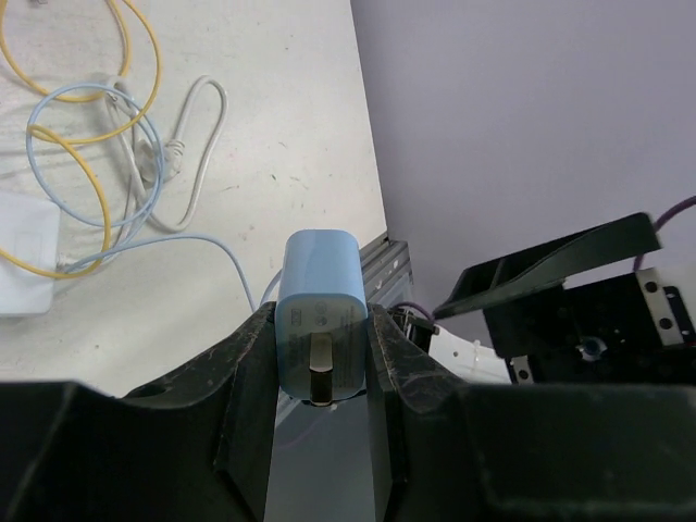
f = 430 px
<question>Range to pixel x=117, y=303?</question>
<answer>Approx. 0.353 m.</answer>
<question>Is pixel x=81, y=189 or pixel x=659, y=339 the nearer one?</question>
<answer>Pixel x=659, y=339.</answer>
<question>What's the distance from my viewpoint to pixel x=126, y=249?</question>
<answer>Approx. 0.359 m.</answer>
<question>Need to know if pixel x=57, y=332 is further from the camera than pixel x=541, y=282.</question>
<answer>Yes.</answer>
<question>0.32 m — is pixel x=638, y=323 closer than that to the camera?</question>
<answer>Yes.</answer>
